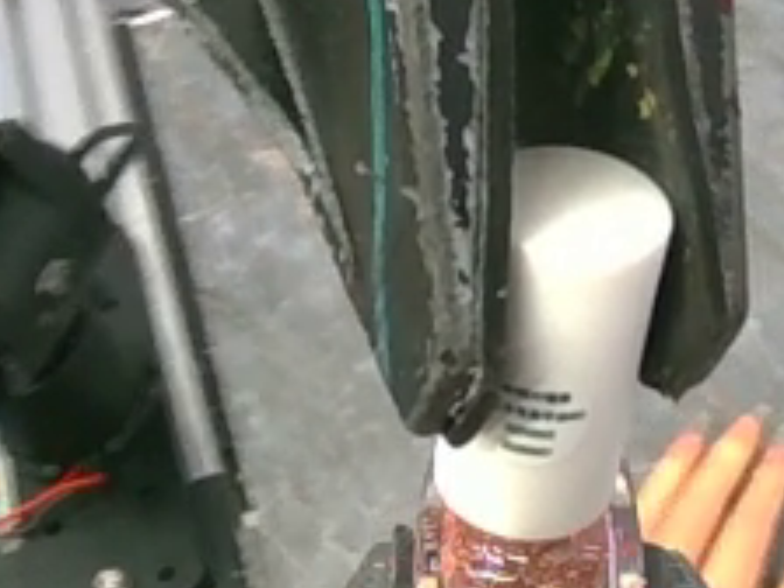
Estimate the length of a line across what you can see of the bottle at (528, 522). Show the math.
Actual size ≈ 1.9 cm
Edge pixels: (422, 517), (635, 528)
Size in pixels = sqrt((635 - 422)^2 + (528 - 517)^2) = 213 px
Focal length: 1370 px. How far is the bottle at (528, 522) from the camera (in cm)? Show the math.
Distance = focal length * actual size / size in pixels = 1370 * 1.9 / 213 = 12.2 cm
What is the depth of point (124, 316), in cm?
56.1
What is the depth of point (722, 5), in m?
0.104
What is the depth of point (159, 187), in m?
0.645
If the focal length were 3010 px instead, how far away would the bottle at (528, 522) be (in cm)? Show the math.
Distance = focal length * actual size / size in pixels = 3010 * 1.9 / 213 = 26.8 cm
